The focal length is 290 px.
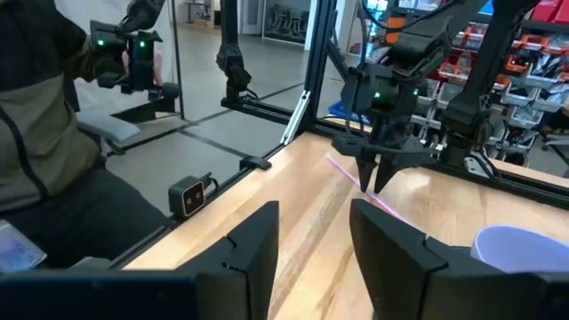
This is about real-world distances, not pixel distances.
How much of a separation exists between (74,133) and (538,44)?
2.329 meters

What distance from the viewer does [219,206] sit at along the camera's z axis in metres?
0.461

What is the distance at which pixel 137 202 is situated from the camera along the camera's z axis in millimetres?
766

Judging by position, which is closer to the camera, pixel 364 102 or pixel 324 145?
pixel 364 102

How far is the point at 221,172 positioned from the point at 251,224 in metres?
2.198

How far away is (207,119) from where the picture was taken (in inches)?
123.27

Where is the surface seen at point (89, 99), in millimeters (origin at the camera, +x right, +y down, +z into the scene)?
(-1467, -462, 2121)

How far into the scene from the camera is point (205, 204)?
0.460 metres

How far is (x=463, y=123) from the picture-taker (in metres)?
0.590

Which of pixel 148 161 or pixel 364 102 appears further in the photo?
pixel 148 161

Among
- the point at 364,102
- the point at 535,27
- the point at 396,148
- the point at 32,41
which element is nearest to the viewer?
the point at 364,102

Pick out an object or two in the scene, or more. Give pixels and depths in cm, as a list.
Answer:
- seated person (53, 152): 63.3 cm

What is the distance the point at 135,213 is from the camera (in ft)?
2.407

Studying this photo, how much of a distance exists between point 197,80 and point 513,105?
3.724 metres

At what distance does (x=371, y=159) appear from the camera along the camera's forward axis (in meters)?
0.499

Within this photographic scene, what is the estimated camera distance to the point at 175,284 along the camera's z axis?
0.035 m

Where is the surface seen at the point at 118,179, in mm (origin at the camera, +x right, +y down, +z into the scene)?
(-475, 51, 809)

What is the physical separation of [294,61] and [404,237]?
17.260ft
